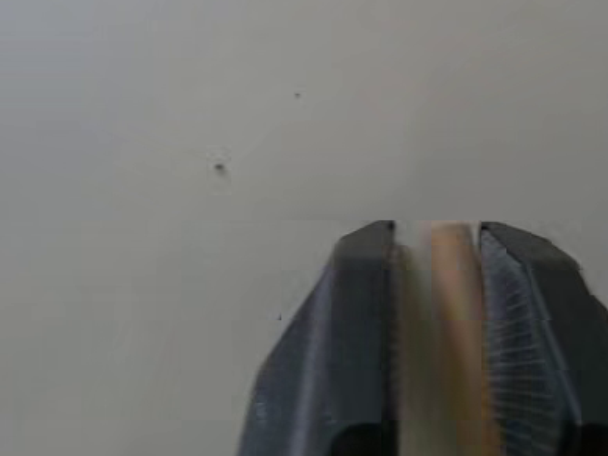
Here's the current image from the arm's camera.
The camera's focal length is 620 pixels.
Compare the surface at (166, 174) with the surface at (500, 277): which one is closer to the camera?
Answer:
The surface at (500, 277).
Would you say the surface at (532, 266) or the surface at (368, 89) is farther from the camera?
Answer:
The surface at (368, 89).
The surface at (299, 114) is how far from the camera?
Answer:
116 mm.
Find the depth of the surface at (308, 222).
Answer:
108 mm.
